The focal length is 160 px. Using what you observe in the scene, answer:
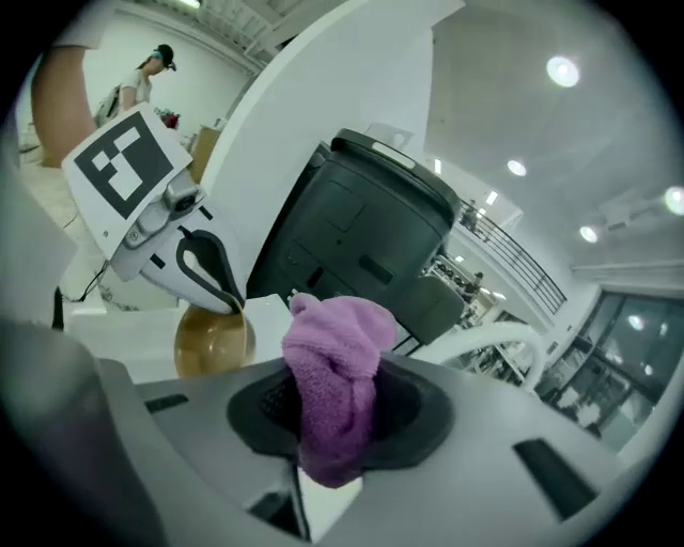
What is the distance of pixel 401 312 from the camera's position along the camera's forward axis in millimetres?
989

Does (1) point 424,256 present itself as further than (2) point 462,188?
No

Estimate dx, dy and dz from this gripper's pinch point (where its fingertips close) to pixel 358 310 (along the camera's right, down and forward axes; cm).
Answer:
(1.7, -2.6, -0.1)

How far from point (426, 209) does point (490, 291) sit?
4.824 metres

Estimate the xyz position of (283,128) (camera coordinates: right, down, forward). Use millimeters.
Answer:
(-157, -377, 334)

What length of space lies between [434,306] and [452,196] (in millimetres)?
705

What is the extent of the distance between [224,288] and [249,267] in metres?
0.514

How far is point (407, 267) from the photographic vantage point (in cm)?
47.5

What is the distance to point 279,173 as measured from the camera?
42.6 centimetres

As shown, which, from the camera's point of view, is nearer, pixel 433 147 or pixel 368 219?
pixel 368 219

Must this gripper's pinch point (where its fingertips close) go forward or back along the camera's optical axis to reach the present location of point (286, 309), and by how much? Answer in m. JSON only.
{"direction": "forward", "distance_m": 0.298}

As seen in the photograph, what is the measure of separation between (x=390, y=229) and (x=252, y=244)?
18.67 inches

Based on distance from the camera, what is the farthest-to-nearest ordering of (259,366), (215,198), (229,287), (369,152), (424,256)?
(424,256), (369,152), (215,198), (229,287), (259,366)

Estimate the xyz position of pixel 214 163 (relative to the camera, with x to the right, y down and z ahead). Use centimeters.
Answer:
(-35.2, -29.1, 32.4)

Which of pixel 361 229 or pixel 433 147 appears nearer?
pixel 361 229

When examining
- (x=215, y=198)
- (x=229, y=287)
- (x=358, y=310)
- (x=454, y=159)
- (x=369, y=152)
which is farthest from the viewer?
(x=454, y=159)

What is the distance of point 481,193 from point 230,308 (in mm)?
4883

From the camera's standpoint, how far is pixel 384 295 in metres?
0.498

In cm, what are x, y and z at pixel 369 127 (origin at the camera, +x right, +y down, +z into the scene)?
(28.1, -151.8, 137.7)

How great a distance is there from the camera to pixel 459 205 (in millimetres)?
376

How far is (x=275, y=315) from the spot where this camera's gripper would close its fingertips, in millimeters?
315

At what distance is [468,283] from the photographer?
3.503 m

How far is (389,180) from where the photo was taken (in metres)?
0.431

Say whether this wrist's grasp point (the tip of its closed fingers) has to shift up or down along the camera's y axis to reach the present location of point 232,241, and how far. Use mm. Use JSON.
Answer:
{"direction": "up", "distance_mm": 83}

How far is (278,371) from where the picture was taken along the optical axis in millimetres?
67

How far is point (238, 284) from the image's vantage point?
15.1 centimetres

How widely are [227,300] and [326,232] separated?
0.410 meters
